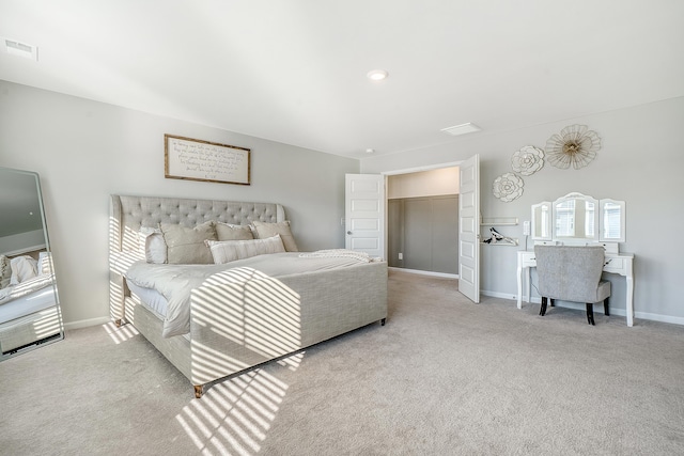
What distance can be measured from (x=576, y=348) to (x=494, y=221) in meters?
2.10

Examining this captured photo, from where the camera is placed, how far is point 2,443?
4.75ft

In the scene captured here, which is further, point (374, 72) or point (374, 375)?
point (374, 72)

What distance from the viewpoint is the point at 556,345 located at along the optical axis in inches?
103

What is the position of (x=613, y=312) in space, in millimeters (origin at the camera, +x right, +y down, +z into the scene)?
(3150, 978, 3482)

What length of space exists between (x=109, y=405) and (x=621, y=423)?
283cm

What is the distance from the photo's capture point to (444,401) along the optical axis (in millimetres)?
1787

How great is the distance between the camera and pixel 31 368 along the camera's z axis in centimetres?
218

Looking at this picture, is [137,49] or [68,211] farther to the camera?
[68,211]

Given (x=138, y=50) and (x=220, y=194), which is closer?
(x=138, y=50)

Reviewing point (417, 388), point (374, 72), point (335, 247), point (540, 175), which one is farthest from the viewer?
point (335, 247)

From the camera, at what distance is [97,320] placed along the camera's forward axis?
310 centimetres

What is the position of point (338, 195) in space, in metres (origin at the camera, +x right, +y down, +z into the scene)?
(-0.07, -0.58, 5.47)

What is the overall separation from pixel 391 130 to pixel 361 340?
277 cm

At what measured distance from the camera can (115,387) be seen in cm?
195

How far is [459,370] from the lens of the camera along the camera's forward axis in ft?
7.09

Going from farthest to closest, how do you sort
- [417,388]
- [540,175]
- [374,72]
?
[540,175]
[374,72]
[417,388]

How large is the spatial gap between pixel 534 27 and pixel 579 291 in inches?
101

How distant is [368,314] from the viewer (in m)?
2.90

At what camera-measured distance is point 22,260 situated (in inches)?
101

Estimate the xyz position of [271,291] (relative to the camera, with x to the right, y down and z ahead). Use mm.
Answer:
(-505, 455, 2170)

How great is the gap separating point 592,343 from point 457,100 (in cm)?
259

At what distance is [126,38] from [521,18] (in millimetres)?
2584
